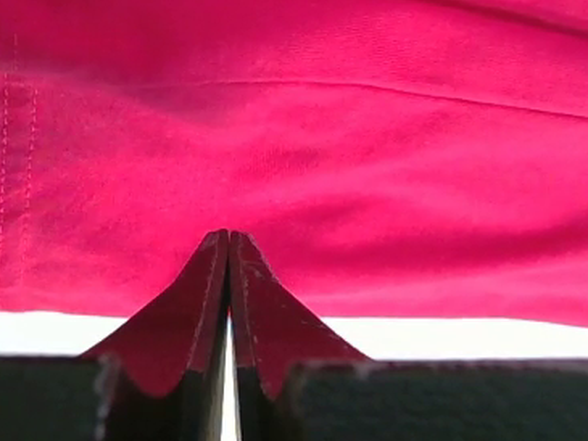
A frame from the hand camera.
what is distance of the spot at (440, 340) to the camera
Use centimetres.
Approx. 26.8 cm.
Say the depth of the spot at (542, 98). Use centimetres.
Approx. 16.0 cm.
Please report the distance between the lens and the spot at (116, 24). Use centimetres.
Approx. 12.2 cm.
